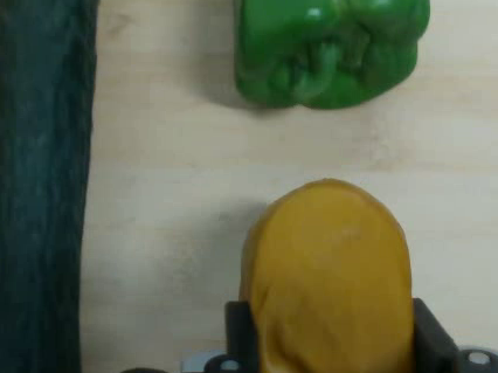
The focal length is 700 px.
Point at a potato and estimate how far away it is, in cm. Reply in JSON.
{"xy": [333, 305], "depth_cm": 17.2}
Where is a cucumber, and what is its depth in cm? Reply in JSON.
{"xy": [35, 247], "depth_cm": 23.4}
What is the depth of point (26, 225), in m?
0.23
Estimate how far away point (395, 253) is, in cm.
18.1
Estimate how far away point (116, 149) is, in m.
0.27
